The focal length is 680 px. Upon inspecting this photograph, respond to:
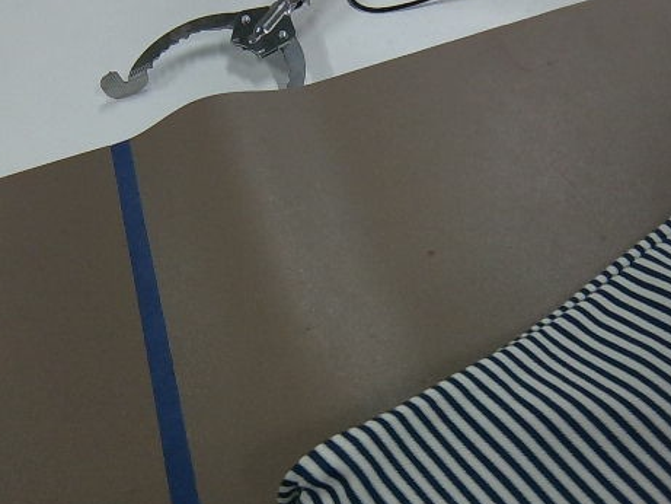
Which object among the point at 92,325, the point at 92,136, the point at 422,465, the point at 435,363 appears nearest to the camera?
the point at 422,465

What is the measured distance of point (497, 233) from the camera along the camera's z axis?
290 mm

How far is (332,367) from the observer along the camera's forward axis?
26.5 centimetres

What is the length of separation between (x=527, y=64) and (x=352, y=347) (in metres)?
0.173

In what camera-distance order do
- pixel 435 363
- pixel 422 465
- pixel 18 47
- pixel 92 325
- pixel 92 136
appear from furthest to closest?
pixel 18 47, pixel 92 136, pixel 92 325, pixel 435 363, pixel 422 465

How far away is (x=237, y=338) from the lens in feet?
0.906

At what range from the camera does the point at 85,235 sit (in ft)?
1.028

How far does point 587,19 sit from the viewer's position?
1.154 ft

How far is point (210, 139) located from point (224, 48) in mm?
217

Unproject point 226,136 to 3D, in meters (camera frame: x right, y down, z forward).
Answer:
(-0.054, -0.057, 0.334)

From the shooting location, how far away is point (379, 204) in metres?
0.304

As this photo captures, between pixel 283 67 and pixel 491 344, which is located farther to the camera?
pixel 283 67

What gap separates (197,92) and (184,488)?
33.4 centimetres

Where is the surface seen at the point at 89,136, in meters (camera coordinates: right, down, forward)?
(-0.179, -0.084, 0.494)

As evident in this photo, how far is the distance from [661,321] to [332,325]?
12.4 centimetres

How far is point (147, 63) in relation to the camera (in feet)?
1.650

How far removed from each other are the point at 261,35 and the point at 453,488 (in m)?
0.373

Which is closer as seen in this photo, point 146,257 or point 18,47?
point 146,257

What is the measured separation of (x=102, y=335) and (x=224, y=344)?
5.4 cm

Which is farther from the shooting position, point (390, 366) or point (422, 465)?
point (390, 366)

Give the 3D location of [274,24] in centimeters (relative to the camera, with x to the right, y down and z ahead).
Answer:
(-4.5, -16.6, 49.9)

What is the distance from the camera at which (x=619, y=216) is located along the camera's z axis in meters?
0.288

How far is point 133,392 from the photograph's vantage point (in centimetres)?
26.8
